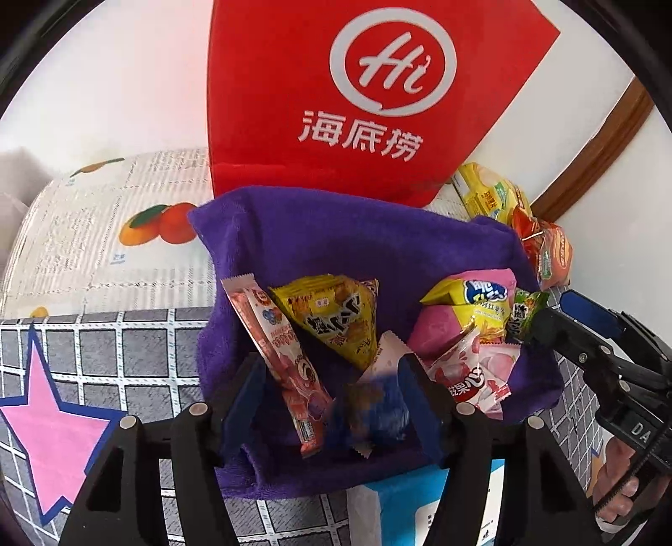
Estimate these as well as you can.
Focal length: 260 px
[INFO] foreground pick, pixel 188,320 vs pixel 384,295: pixel 188,320
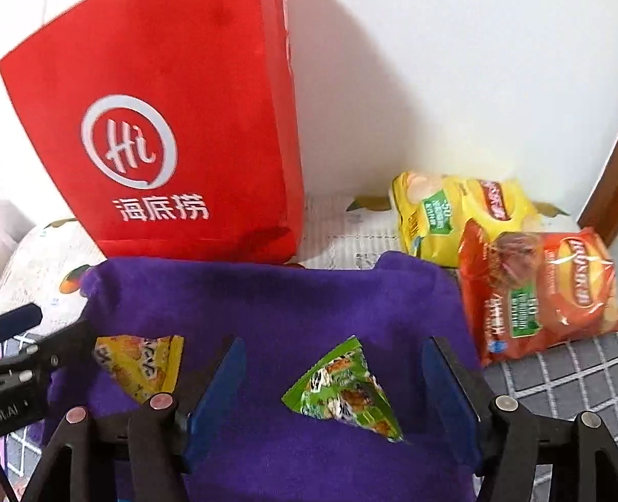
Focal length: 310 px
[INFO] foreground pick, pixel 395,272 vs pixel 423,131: pixel 395,272
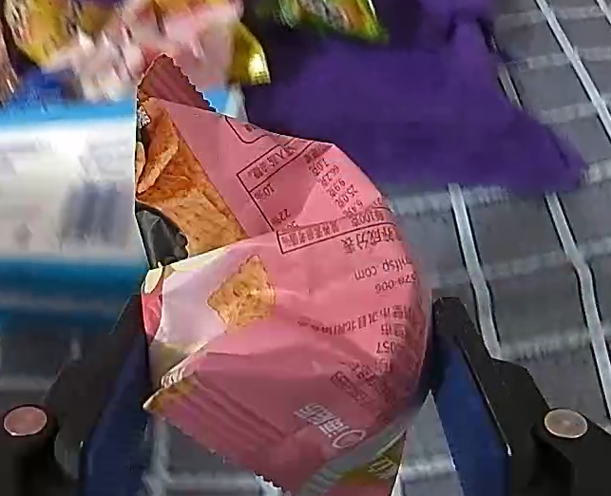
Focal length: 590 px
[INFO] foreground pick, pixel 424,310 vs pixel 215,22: pixel 424,310
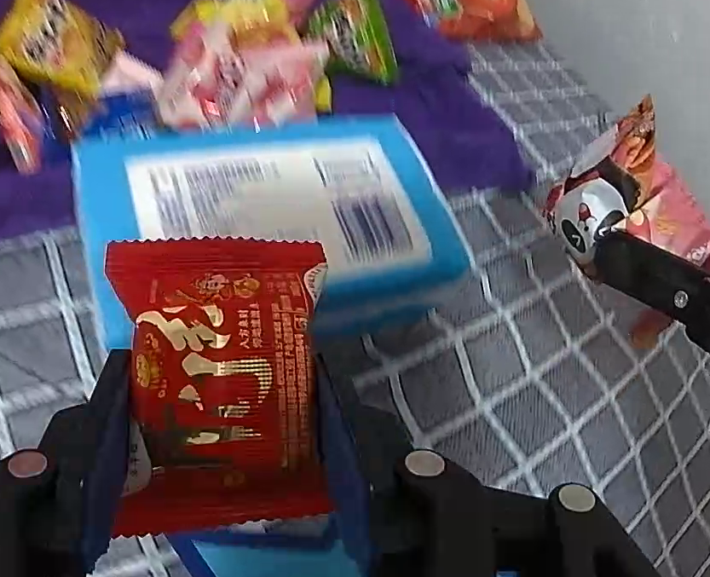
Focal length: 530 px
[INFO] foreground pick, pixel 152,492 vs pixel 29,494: pixel 29,494
